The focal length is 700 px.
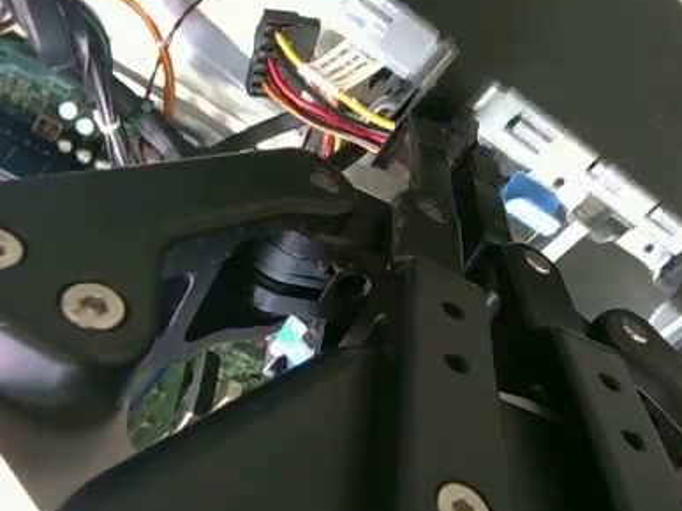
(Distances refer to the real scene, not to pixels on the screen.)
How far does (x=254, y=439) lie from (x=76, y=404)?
1.7 cm

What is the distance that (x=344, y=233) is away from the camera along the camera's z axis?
11.2 cm

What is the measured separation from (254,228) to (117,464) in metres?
0.04

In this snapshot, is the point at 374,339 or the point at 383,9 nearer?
the point at 374,339

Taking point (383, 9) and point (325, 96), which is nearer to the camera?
point (383, 9)

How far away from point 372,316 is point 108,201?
37 mm

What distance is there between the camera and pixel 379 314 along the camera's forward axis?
3.73 inches

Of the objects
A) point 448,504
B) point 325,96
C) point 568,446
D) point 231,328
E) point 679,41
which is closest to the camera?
point 448,504

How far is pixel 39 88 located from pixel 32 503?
292 millimetres

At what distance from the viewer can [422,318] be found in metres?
0.09

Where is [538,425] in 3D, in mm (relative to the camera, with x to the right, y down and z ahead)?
(25, 22, 89)

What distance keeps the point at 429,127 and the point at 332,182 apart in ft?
0.14

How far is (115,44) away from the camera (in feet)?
1.04

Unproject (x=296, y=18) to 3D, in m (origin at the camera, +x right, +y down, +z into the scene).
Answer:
(-0.011, -0.061, 0.177)

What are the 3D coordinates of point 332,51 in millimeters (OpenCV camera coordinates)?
(-2, -49, 166)

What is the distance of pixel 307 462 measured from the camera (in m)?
0.07

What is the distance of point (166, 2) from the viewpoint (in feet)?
1.01

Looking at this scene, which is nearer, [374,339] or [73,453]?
[73,453]

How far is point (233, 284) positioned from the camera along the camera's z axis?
0.354ft

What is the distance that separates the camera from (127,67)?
32.1 centimetres

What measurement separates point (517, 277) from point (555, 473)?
4.2 centimetres

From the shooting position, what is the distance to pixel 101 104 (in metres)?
0.25

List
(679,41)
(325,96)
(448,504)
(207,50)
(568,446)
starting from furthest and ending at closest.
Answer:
(207,50), (325,96), (679,41), (568,446), (448,504)
